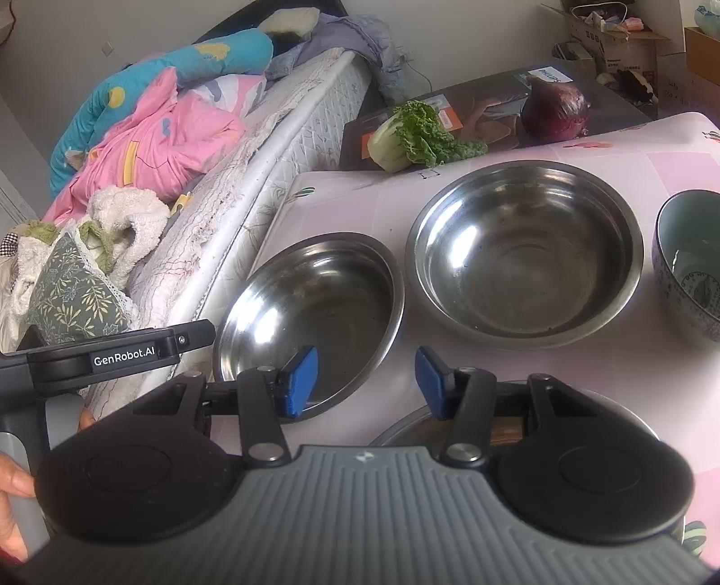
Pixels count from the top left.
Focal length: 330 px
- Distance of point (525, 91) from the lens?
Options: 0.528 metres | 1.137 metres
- 0.528 metres
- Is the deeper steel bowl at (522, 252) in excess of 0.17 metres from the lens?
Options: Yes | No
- Yes
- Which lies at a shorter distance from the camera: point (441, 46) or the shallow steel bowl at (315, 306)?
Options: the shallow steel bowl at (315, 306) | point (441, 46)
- the shallow steel bowl at (315, 306)
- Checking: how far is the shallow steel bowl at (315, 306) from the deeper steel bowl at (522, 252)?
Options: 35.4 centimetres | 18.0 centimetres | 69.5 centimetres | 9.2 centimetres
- 18.0 centimetres
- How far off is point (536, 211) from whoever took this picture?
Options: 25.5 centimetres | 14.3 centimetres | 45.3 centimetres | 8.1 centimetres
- 25.5 centimetres
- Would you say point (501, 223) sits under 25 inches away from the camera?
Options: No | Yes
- Yes
